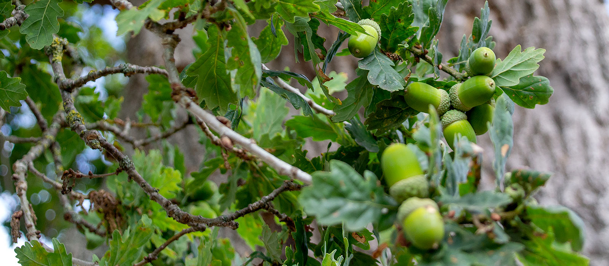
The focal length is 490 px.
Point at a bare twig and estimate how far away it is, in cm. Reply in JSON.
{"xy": [23, 173], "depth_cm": 34.8}
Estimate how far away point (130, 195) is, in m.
0.407
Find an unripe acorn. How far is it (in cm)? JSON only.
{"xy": [426, 98], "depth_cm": 26.9}
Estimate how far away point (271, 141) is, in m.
0.370
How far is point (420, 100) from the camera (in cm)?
27.1
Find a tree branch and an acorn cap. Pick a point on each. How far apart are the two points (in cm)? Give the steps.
Tree branch: pixel (110, 71), depth: about 32.6 cm
Acorn cap: pixel (413, 206), depth: about 18.2 cm
Offset across the image: about 18.4 cm
Depth offset = 32.6 - 18.2 = 14.4 cm
Straight-line distance = sqrt(offset across the image^2 + depth offset^2) = sqrt(18.4^2 + 14.4^2) = 23.4 cm
